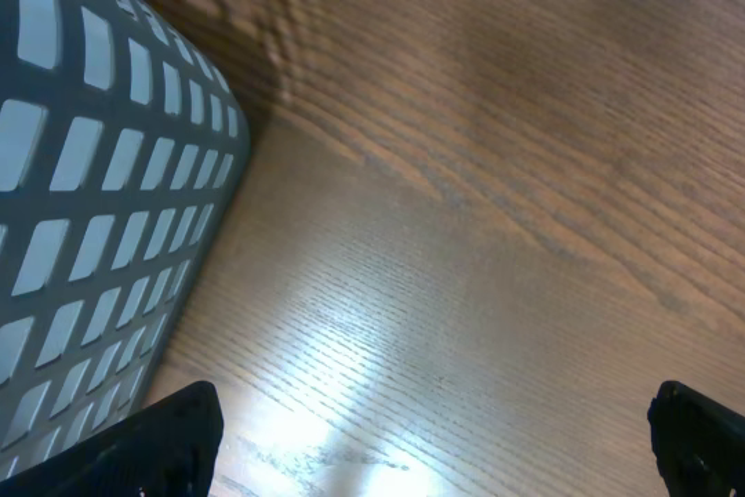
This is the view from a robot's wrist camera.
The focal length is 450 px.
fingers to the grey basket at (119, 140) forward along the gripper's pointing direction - 8.4 centimeters
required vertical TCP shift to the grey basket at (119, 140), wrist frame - up: 3.8 centimeters
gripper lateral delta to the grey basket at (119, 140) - left: 10.8 centimeters
